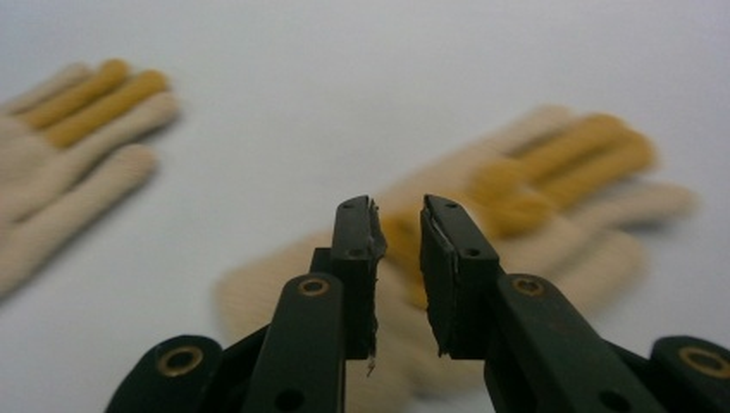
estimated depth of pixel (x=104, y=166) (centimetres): 19
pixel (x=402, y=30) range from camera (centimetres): 24
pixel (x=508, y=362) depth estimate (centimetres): 7
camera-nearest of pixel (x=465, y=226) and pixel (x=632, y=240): pixel (x=465, y=226)
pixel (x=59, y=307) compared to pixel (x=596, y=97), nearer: pixel (x=59, y=307)
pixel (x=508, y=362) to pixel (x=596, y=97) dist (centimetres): 21
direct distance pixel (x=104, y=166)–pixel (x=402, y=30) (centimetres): 19
